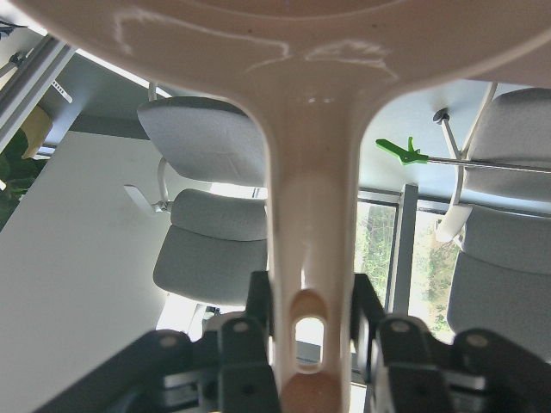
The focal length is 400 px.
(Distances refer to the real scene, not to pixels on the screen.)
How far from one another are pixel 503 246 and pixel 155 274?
1.25 metres

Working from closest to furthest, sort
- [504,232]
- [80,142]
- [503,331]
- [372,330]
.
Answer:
1. [372,330]
2. [503,331]
3. [504,232]
4. [80,142]

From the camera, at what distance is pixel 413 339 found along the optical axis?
0.330ft

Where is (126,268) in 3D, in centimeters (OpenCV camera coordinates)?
(-65.4, 26.7, 170.0)

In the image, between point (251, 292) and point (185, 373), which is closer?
point (185, 373)

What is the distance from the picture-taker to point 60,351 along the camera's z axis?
62.16 inches

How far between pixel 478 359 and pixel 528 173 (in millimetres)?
1416

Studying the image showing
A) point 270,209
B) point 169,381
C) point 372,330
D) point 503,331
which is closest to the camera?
point 169,381

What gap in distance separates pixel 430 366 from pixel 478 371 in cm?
1.7

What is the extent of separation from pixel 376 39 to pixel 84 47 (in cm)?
10.1

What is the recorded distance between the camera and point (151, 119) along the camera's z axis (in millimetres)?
1205

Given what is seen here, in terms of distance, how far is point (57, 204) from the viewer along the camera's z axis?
182.9cm

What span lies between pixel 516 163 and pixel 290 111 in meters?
1.36

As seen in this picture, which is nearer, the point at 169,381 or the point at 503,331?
the point at 169,381

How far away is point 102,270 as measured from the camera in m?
1.70

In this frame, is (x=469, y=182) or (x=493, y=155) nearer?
(x=493, y=155)

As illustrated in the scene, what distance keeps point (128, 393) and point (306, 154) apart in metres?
0.09

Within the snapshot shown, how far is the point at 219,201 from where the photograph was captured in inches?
61.32

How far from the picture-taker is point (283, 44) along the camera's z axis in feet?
0.48

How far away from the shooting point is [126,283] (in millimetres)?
1676

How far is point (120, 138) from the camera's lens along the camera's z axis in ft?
6.41

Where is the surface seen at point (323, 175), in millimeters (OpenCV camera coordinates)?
(15, -10, 132)

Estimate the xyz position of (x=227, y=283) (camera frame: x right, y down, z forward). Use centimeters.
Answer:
(-19.2, 29.0, 148.0)
